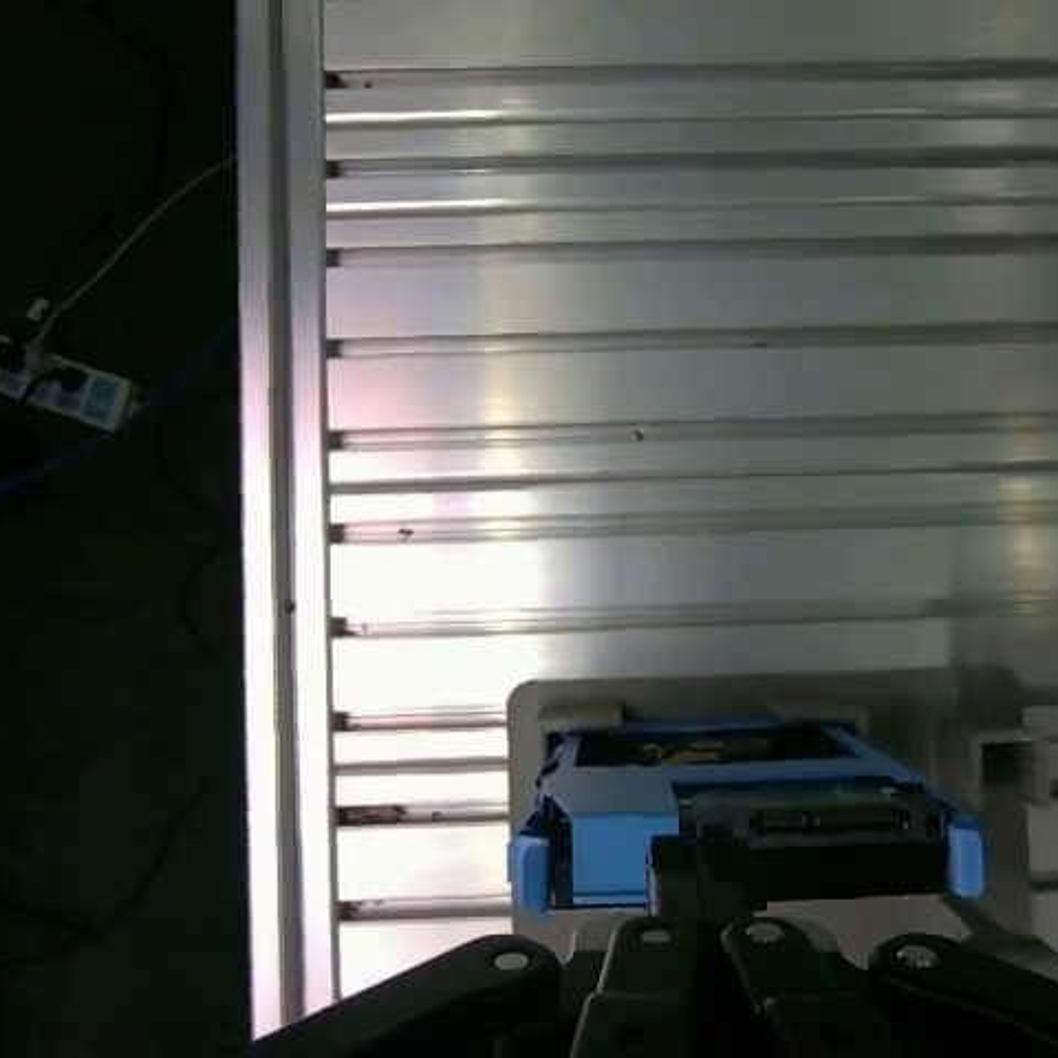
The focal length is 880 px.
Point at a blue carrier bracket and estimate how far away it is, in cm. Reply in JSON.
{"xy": [836, 821], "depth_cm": 21.9}
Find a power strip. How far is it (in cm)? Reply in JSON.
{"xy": [102, 402], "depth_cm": 117.3}
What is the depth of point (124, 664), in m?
1.17
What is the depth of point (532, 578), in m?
0.37
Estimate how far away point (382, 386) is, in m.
0.37
